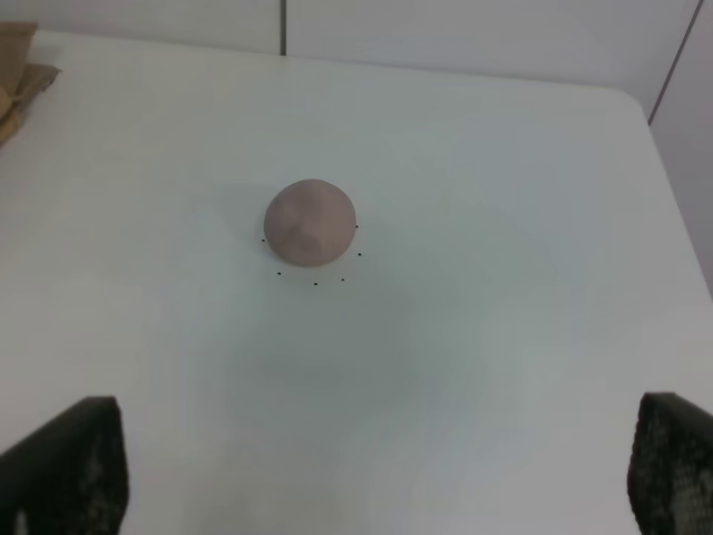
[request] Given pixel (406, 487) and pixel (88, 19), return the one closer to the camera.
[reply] pixel (406, 487)
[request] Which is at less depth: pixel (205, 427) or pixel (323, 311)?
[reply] pixel (205, 427)
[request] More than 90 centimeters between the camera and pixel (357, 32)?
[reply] no
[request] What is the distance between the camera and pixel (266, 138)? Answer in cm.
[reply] 61.2 centimeters
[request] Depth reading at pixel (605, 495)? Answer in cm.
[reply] 40.6 centimeters
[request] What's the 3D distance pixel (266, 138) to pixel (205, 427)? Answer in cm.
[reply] 28.9 centimeters
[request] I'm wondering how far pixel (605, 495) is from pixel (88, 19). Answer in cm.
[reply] 64.5 centimeters
